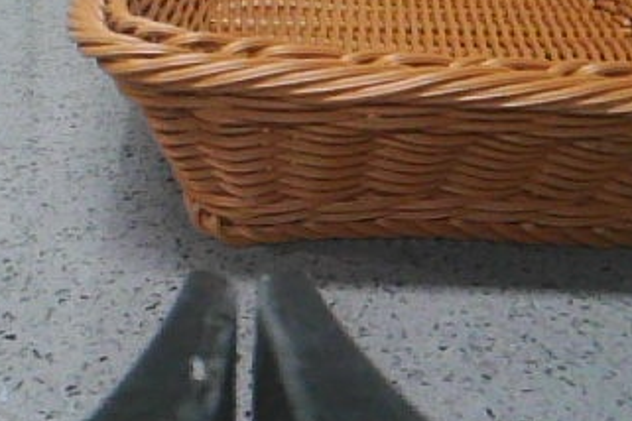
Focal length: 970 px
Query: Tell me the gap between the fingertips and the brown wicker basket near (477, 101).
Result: 11.6 centimeters.
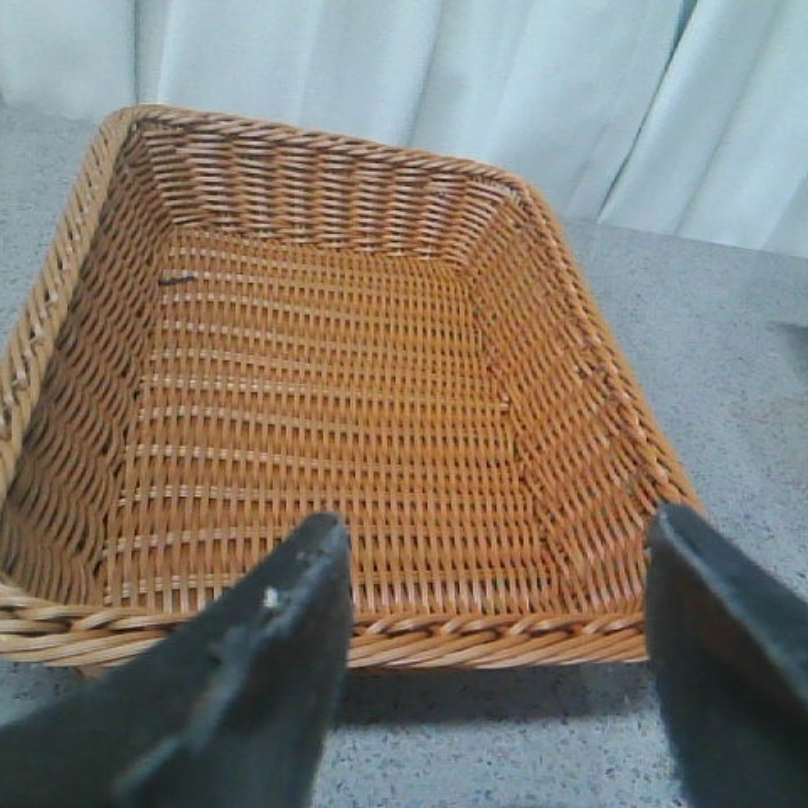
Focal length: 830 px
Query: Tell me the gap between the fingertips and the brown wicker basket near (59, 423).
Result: 22.6 centimeters.
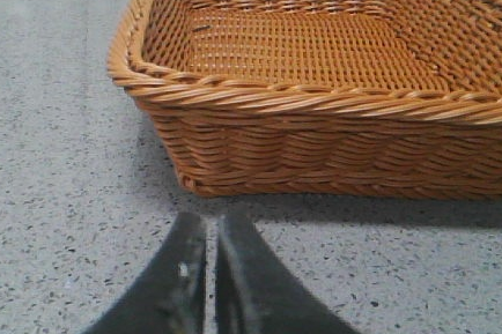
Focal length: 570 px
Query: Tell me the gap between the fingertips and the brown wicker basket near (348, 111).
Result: 11.6 centimeters.
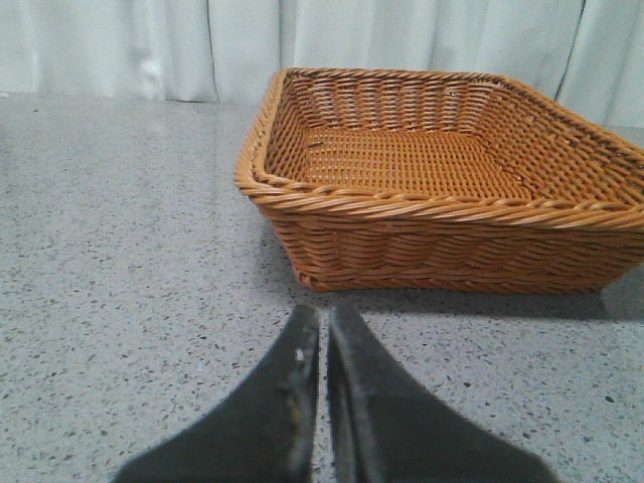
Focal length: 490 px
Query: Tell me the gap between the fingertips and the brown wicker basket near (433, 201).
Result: 11.8 centimeters.
